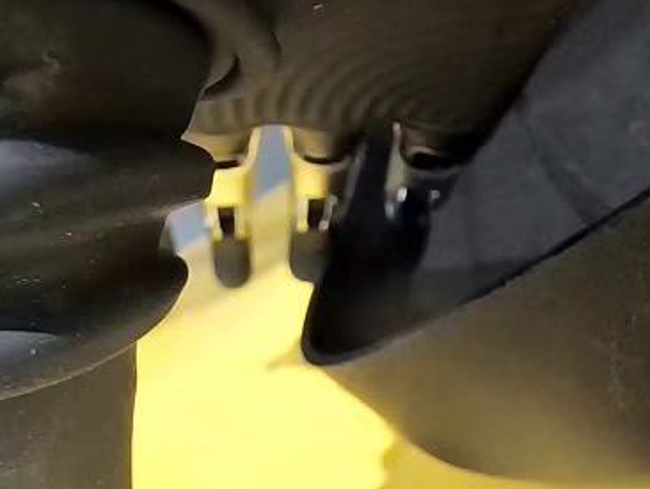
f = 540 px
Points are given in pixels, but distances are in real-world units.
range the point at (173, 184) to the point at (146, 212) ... 0.5 centimeters
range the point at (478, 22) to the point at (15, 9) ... 6.4 centimeters
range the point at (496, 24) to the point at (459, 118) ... 3.1 centimeters
